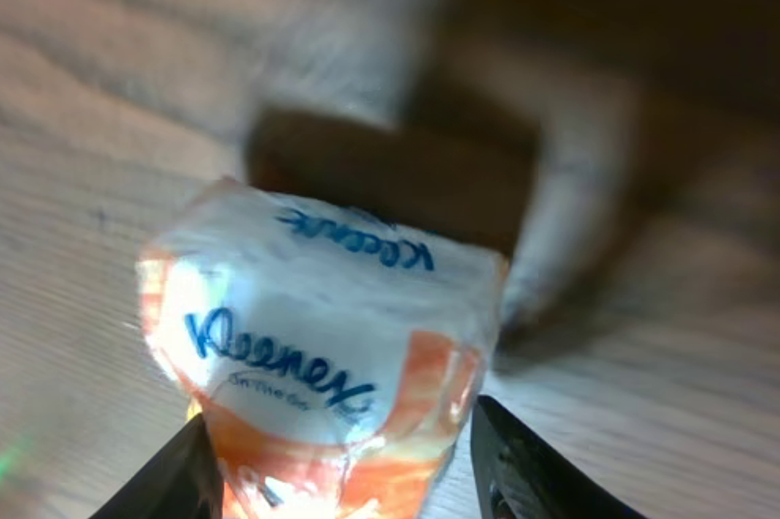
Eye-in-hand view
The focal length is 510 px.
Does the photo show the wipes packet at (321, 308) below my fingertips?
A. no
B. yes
A
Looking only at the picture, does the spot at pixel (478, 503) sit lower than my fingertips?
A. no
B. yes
B
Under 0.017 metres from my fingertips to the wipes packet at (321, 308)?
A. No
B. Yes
A
